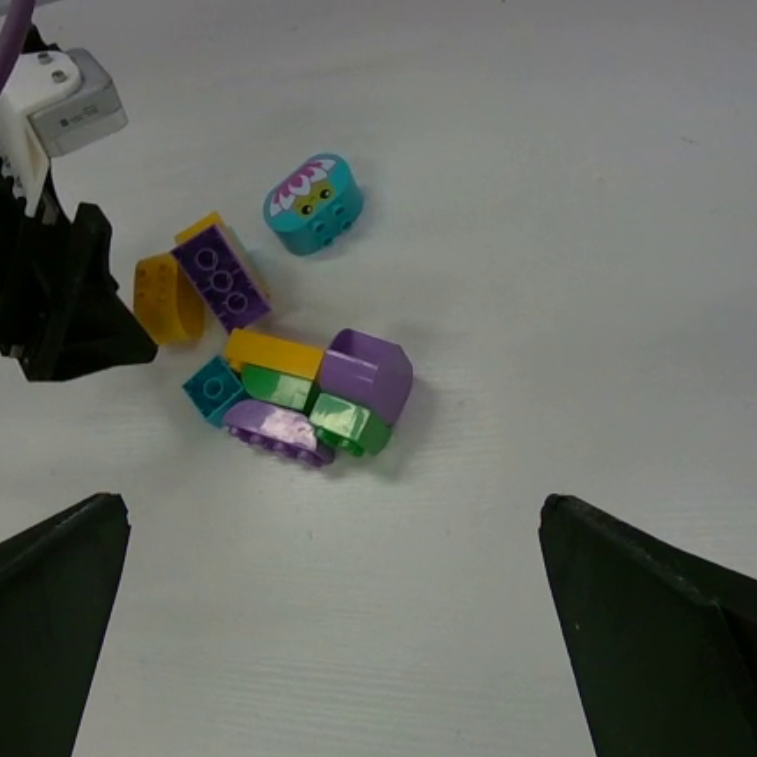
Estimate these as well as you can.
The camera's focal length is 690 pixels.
Slicing the image top to bottom at a point between the small green brick at (x=348, y=427) and the purple brick at (x=208, y=260), would the small green brick at (x=348, y=427) be in the right or left half?
Options: left | right

right

The gripper is over the purple brick at (x=208, y=260) and must go to the small green brick at (x=348, y=427). Which way across the image should it move, left or right?
Options: right | left

right

If a horizontal line swept up the image from its bottom edge, which would it touch first, the purple brick at (x=208, y=260) or the small green brick at (x=348, y=427)?
Options: the purple brick | the small green brick

the small green brick

